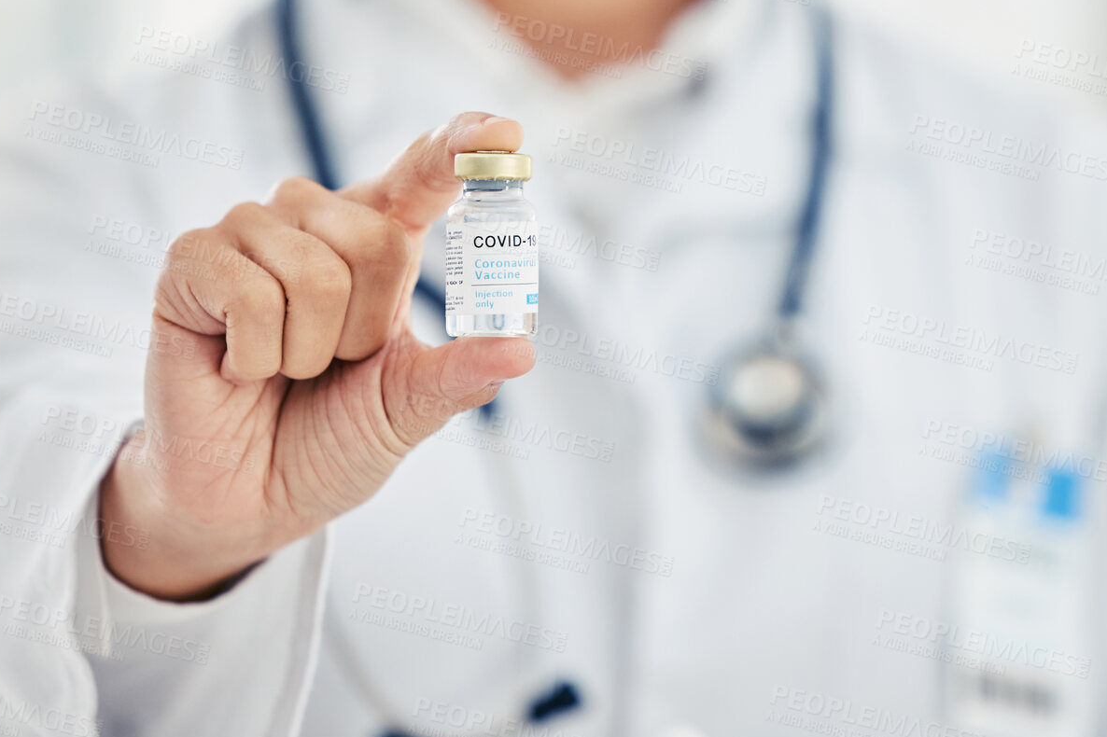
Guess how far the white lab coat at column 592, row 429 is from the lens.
56.7 centimeters.
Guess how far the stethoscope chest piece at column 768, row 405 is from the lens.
56.6 centimeters.
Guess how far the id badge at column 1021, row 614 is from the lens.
58.0 centimeters.
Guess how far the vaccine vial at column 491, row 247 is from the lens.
40.8 centimeters.
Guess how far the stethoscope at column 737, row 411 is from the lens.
56.3 centimeters.
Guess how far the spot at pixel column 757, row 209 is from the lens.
59.4 centimeters.
